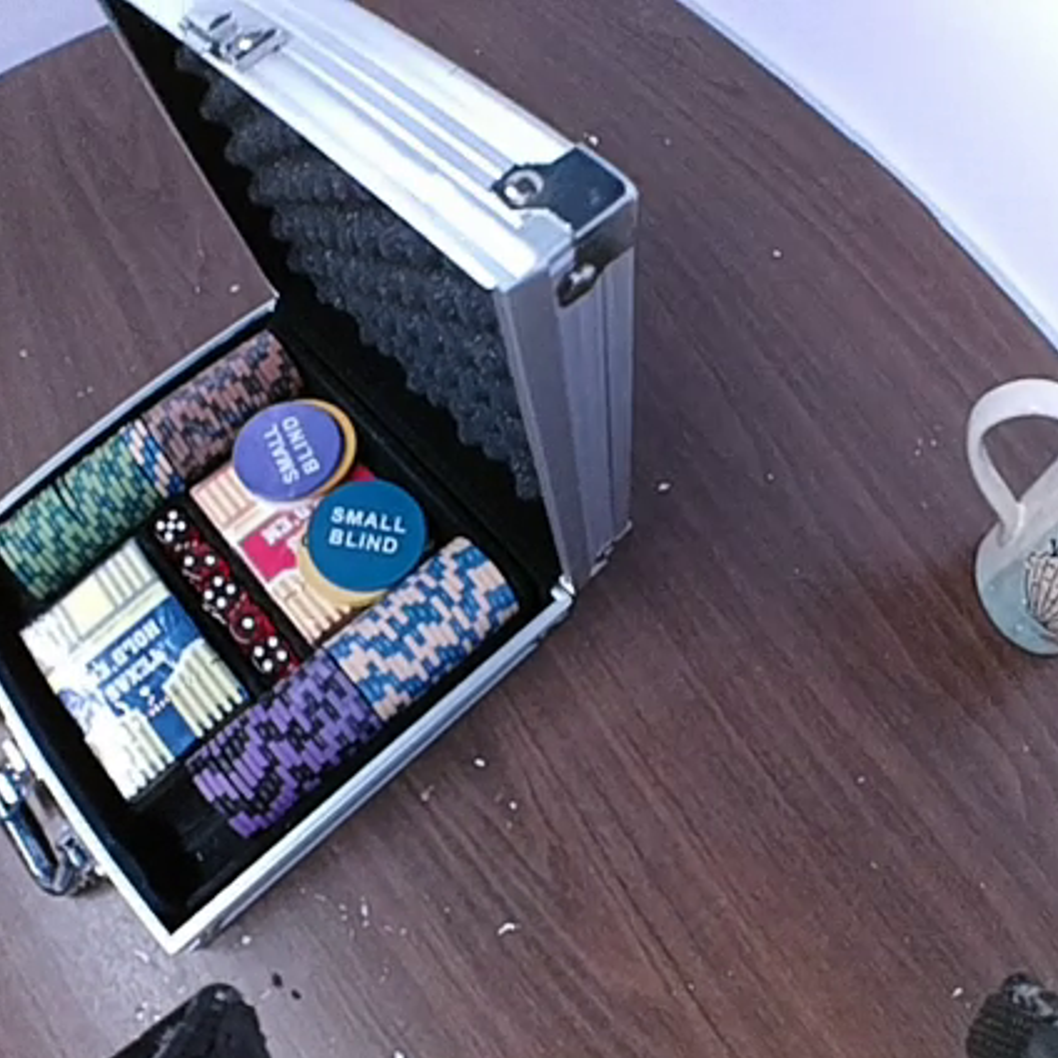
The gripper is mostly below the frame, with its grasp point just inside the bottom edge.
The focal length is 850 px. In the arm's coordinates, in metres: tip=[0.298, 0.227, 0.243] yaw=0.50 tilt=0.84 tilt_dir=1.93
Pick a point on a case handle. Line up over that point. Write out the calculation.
Case handle: at (63, 869)
Spot straight below the gripper: (527, 977)
Error right in the picture ≈ -0.191 m
Error up in the picture ≈ 0.027 m
Picture right, in the arm's axes = (cos(yaw), sin(yaw)) = (cos(0.50), sin(0.50)) = (0.878, 0.479)
Picture up, in the arm's axes = (-sin(yaw), cos(yaw)) = (-0.479, 0.878)
Move = error right · picture right + error up · picture up = -0.191 · (0.878, 0.479) + 0.027 · (-0.479, 0.878) = (-0.181, -0.068) m
Goal = tip + move = (0.298, 0.227) + (-0.181, -0.068) = (0.117, 0.159) m
Length of the move = √((-0.181)² + (-0.068)²) = 0.193 m
Lined up before moving (within 0.02 m)? 0.193 ≥ 0.02, so no
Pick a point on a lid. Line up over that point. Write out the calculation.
Lid: at (397, 198)
Spot straight below the gripper: (527, 977)
Error right in the picture ≈ -0.037 m
Error up in the picture ≈ 0.130 m
Picture right, in the arm's axes = (cos(yaw), sin(yaw)) = (cos(0.50), sin(0.50)) = (0.878, 0.479)
Picture up, in the arm's axes = (-sin(yaw), cos(yaw)) = (-0.479, 0.878)
Move = error right · picture right + error up · picture up = -0.037 · (0.878, 0.479) + 0.130 · (-0.479, 0.878) = (-0.095, 0.096) m
Goal = tip + move = (0.298, 0.227) + (-0.095, 0.096) = (0.203, 0.323) m
Length of the move = √((-0.095)² + 0.096²) = 0.135 m
Lined up before moving (within 0.02 m)? 0.135 ≥ 0.02, so no
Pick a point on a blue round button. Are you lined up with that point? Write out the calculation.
Blue round button: at (370, 527)
Spot straight below the gripper: (527, 977)
Error right in the picture ≈ -0.066 m
Error up in the picture ≈ 0.168 m
Picture right, in the arm's axes = (cos(yaw), sin(yaw)) = (cos(0.50), sin(0.50)) = (0.878, 0.479)
Picture up, in the arm's axes = (-sin(yaw), cos(yaw)) = (-0.479, 0.878)
Move = error right · picture right + error up · picture up = -0.066 · (0.878, 0.479) + 0.168 · (-0.479, 0.878) = (-0.138, 0.116) m
Goal = tip + move = (0.298, 0.227) + (-0.138, 0.116) = (0.160, 0.343) m
Length of the move = √((-0.138)² + 0.116²) = 0.180 m
Lined up (within 0.02 m)? 0.180 ≥ 0.02, so no
